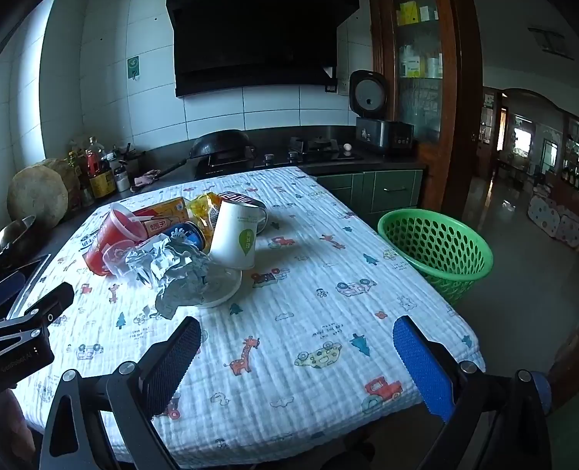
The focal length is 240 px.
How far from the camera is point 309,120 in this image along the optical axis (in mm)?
1325

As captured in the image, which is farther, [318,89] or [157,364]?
[318,89]

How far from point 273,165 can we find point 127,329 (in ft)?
2.700

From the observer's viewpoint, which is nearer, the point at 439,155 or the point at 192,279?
the point at 192,279

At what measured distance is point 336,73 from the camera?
1201mm

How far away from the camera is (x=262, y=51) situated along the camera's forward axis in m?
0.968

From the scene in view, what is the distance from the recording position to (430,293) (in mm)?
276

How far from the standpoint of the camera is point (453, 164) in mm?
956

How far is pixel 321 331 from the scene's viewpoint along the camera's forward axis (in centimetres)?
24.1

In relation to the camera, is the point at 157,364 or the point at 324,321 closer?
the point at 157,364

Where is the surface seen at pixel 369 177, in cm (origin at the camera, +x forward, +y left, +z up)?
(101.1, -36.1, 26.5)

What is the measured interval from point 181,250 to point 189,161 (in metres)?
1.077

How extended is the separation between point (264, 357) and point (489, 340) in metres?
1.444

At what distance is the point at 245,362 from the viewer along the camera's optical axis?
0.209 m

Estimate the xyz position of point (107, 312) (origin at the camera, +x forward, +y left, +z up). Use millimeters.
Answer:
(261, 271, -109)

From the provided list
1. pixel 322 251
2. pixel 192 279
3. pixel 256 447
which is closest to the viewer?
pixel 256 447

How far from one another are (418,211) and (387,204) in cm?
60.5

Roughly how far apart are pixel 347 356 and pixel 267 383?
3.30 inches

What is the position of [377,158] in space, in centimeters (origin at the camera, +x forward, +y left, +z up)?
(106.3, -42.6, 37.8)

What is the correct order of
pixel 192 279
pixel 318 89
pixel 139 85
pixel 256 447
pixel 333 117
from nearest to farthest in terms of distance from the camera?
pixel 256 447 < pixel 192 279 < pixel 139 85 < pixel 318 89 < pixel 333 117

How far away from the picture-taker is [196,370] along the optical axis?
199 mm

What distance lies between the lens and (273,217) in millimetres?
486

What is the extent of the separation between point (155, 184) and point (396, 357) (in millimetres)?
995
